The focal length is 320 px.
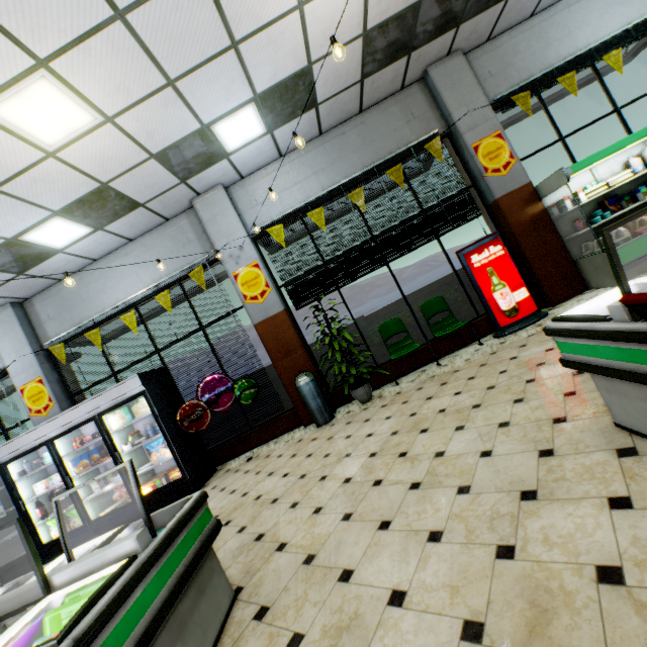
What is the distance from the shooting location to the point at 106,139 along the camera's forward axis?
423 cm

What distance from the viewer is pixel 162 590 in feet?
5.91

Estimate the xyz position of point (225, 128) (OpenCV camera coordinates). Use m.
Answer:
(-1.53, -3.05, 5.06)

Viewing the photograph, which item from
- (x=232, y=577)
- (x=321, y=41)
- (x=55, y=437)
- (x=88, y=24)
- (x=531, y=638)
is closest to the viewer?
(x=531, y=638)

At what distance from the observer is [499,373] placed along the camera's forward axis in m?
4.09

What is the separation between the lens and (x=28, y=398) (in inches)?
265

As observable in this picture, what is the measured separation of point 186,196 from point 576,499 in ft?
22.7

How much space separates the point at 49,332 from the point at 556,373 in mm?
9068

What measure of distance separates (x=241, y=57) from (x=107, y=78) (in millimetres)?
1566

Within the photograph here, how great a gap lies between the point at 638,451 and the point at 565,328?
2.63ft

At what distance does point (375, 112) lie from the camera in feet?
20.9

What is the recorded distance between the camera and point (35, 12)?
2.76 metres

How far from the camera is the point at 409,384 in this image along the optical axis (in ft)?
18.3

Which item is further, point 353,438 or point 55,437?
point 55,437

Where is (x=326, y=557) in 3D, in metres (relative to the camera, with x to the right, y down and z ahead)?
(0.02, 1.70, 2.34)

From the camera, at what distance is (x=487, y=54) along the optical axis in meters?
6.18

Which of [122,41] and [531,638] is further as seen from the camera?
[122,41]

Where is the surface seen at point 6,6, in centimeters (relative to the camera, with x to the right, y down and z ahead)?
(-259, -259, 264)

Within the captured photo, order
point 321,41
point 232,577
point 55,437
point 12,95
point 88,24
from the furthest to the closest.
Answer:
point 55,437 > point 321,41 > point 12,95 > point 88,24 > point 232,577

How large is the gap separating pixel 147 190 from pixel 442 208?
532 cm

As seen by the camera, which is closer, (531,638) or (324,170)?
(531,638)

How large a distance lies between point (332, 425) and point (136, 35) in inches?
219

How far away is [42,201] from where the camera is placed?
4695 mm
